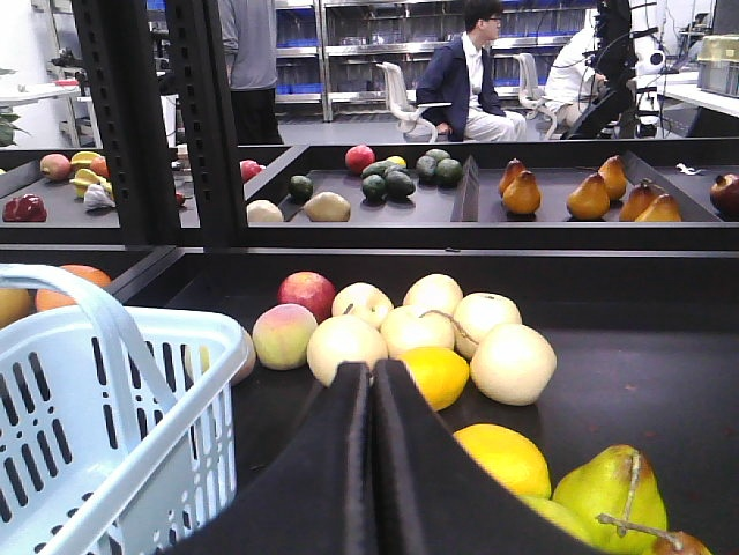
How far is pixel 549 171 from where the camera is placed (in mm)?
1493

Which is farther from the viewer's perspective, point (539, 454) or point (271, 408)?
point (271, 408)

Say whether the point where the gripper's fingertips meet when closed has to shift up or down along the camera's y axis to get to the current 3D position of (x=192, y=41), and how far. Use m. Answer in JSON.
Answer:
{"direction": "up", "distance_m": 0.326}

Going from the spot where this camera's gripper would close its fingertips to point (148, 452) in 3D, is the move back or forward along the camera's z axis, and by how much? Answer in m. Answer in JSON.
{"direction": "forward", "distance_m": 0.195}

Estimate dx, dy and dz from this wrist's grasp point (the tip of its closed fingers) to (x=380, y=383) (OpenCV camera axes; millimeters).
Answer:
(2, -8, -16)

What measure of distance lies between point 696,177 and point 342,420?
153.6 cm

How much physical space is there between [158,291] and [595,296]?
1.973 feet

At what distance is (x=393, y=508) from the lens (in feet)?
0.259

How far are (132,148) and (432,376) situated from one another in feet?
1.917

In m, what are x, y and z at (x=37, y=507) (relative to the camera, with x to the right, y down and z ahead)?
(-0.267, 0.200, 0.468)

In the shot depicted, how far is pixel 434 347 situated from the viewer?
0.596m

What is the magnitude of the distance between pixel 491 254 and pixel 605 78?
1.872 metres

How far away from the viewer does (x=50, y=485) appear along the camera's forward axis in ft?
1.581

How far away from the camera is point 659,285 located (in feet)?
2.558

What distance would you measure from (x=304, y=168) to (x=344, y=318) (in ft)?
3.221

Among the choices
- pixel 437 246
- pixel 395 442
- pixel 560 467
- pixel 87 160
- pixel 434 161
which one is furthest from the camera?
pixel 87 160

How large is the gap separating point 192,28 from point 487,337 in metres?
0.559

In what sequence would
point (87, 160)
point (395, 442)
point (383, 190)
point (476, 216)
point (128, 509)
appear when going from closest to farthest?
point (395, 442)
point (128, 509)
point (476, 216)
point (383, 190)
point (87, 160)

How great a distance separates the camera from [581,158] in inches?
59.69

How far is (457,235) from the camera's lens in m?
0.902

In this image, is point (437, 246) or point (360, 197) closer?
point (437, 246)

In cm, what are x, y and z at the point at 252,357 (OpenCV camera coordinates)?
(-12.9, 10.9, 64.2)

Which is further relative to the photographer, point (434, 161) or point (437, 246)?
point (434, 161)

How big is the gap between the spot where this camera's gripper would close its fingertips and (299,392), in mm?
526

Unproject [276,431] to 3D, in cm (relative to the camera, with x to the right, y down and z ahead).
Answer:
(-9.0, 16.9, 56.7)

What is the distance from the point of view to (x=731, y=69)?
2.232m

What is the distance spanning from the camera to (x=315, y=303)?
728 mm
